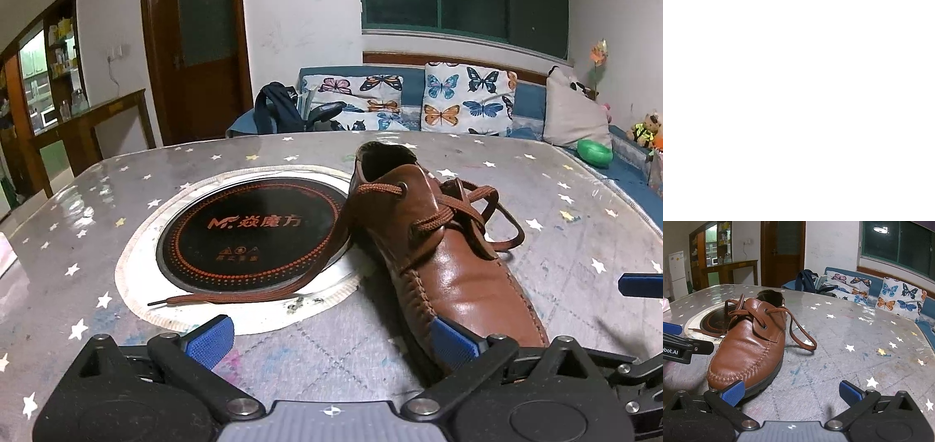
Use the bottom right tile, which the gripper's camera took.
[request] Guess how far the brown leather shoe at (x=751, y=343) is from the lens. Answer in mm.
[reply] 195 mm.
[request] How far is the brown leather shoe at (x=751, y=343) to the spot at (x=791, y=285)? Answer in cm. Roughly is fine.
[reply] 132 cm.
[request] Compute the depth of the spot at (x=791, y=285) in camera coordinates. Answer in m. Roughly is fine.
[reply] 1.43 m.
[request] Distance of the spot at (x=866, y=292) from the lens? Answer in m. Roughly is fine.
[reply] 1.60 m.
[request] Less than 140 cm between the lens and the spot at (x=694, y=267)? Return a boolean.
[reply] False
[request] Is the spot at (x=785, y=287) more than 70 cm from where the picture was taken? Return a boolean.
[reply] True
